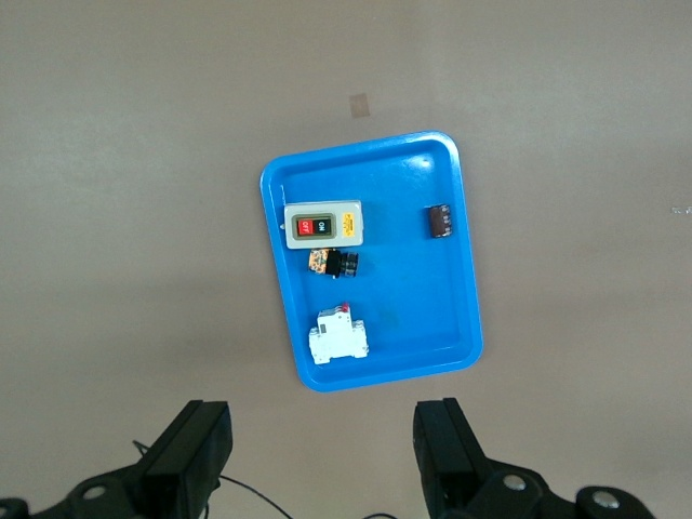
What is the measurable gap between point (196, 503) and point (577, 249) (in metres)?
0.593

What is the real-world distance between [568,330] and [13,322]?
82.1 cm

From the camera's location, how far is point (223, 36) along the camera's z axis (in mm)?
549

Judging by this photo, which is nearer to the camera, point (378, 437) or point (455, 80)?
point (455, 80)

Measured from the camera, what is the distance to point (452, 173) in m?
0.557

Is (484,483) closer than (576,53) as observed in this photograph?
Yes

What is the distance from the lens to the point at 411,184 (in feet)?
1.909

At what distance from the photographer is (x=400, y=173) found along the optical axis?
57.9 cm

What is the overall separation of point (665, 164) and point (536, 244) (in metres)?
0.206

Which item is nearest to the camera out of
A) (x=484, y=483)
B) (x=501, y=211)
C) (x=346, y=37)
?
(x=484, y=483)

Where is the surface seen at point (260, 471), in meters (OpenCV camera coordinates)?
(-0.140, 0.327, 0.654)

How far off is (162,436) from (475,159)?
20.52 inches

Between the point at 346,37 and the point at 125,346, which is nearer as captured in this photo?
the point at 346,37

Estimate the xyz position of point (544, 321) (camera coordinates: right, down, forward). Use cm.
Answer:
(28.8, 8.5, 61.6)

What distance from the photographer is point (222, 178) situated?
0.580m

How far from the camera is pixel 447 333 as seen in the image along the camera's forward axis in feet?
2.029

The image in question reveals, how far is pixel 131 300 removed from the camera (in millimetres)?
608

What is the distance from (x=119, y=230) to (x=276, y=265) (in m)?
0.227

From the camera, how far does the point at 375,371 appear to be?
60.4 centimetres

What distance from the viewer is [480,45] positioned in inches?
21.78

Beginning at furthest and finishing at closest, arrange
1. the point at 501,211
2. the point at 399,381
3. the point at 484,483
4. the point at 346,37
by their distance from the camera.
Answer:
the point at 399,381 > the point at 501,211 > the point at 346,37 > the point at 484,483

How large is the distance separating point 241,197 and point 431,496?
49.5 cm

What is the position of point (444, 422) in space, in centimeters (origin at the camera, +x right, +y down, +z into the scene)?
(4.3, 7.0, 18.6)
